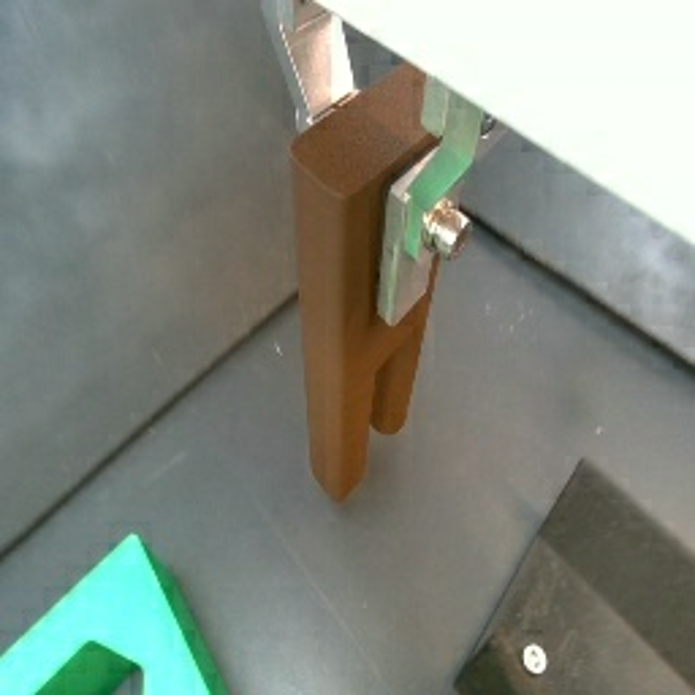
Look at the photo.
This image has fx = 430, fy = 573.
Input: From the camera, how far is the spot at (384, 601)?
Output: 227 mm.
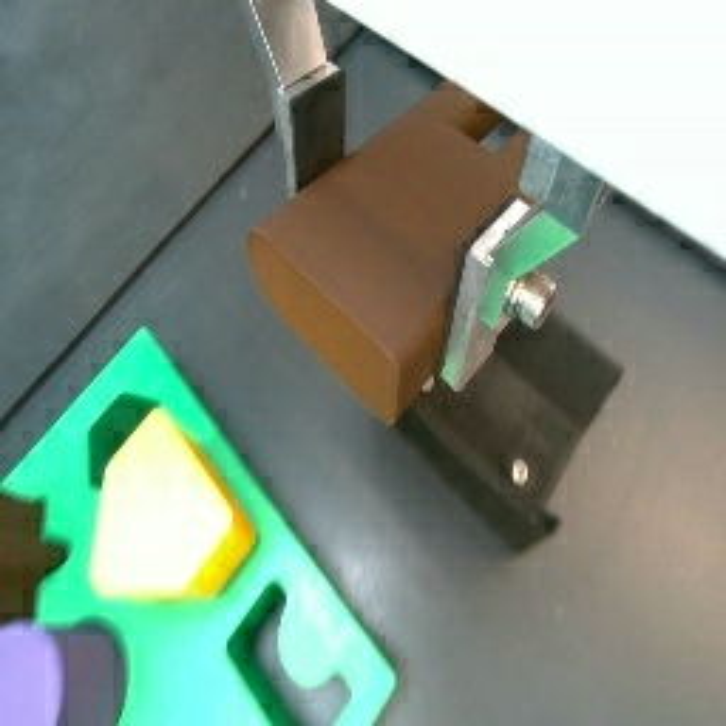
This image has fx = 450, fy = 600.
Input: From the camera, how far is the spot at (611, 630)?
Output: 263 mm.
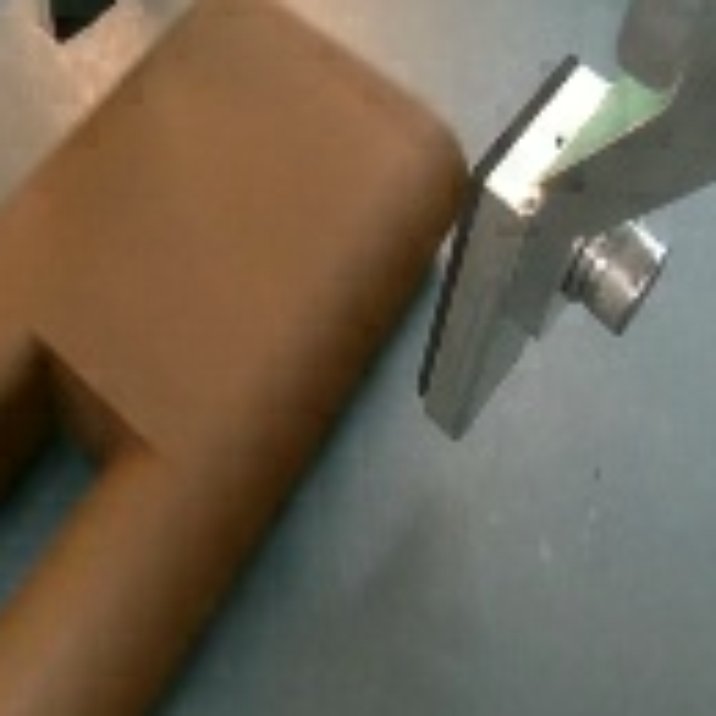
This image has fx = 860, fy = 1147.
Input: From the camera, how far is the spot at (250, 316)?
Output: 140 mm.
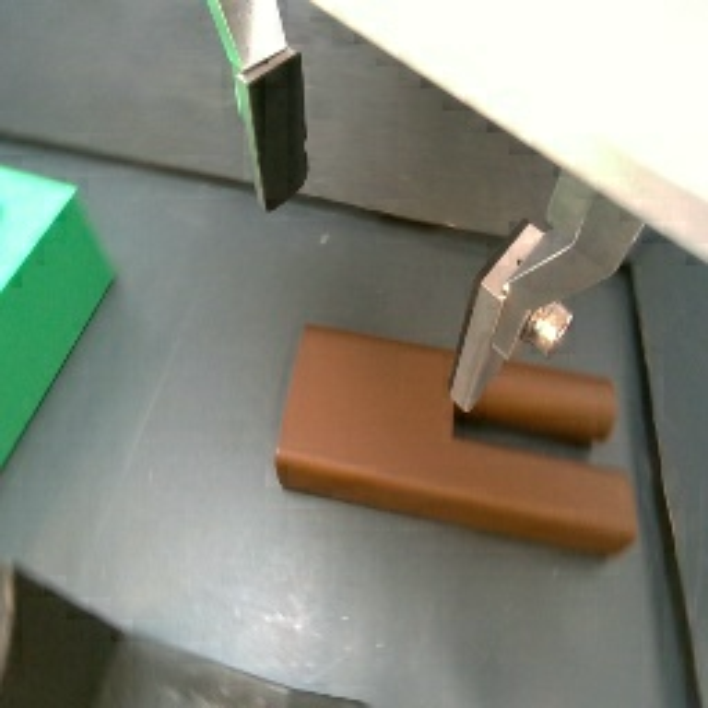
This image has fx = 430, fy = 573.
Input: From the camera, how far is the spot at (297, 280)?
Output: 262 mm.
